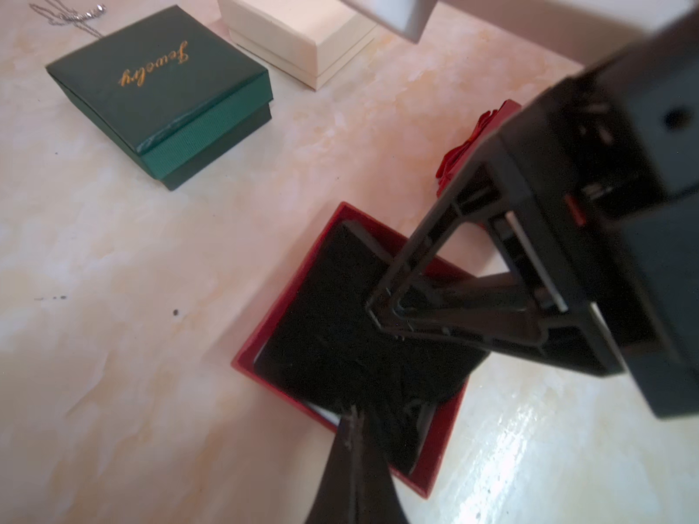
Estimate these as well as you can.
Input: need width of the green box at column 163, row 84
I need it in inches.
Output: 3.2 inches
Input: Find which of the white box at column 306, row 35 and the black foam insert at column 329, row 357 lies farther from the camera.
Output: the white box
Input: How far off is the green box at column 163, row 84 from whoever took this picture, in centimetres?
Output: 15.8 centimetres
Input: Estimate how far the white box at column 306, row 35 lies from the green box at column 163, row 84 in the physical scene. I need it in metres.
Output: 0.090 metres
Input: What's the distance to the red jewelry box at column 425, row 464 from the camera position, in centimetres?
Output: 11.2 centimetres
